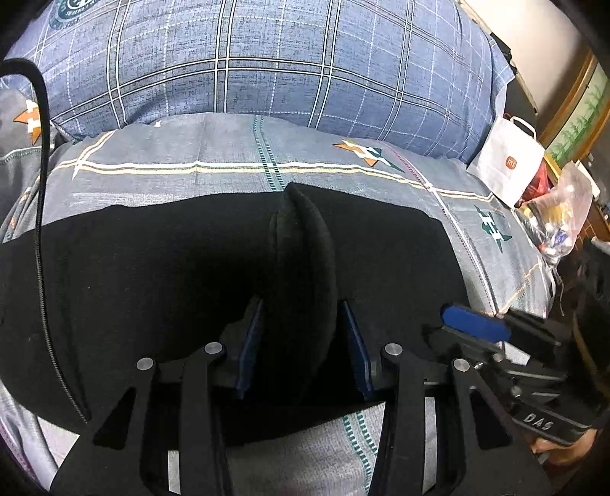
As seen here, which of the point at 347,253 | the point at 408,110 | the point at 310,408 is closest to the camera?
the point at 310,408

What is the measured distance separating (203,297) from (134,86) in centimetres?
31.0

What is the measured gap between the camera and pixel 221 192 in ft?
0.61

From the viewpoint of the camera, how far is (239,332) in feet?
0.32

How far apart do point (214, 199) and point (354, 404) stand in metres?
0.17

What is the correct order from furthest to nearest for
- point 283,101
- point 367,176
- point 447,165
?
point 447,165 → point 283,101 → point 367,176

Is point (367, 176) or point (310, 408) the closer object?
point (310, 408)

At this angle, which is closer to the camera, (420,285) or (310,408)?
(310,408)

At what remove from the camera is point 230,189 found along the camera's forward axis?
7.56 inches

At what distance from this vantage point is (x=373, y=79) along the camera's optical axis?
31.3cm

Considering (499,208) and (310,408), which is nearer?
(310,408)

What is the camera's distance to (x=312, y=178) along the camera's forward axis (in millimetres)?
235

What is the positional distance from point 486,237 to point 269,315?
363mm

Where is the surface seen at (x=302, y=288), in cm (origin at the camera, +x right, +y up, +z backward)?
(0.0, -2.1, -13.1)

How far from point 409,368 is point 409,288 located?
0.10 meters

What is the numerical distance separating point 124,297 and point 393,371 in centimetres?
14.1

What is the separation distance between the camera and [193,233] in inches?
5.45

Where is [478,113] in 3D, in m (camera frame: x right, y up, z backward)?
(0.482, 0.376, -0.422)

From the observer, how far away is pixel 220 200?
160 millimetres

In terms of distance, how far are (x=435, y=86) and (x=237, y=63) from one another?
0.39 metres

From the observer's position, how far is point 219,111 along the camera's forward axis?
28.7 centimetres

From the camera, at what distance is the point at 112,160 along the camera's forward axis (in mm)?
180

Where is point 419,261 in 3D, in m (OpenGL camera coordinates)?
(0.097, -0.009, -0.176)
